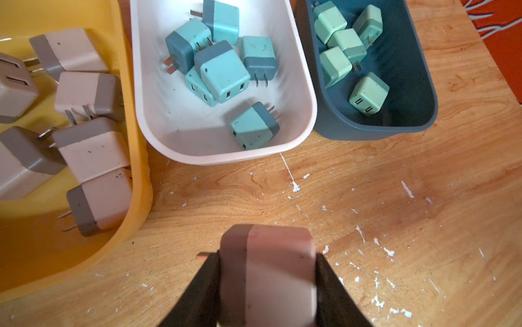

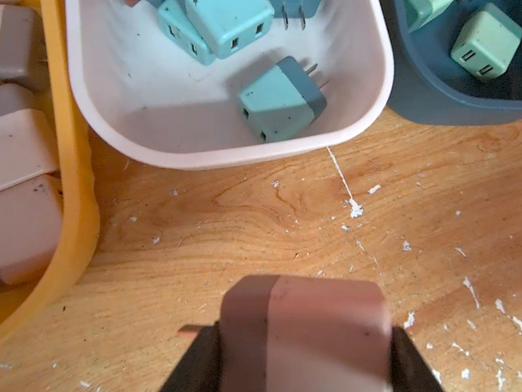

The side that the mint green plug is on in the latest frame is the right.
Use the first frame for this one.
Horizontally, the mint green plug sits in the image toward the right.
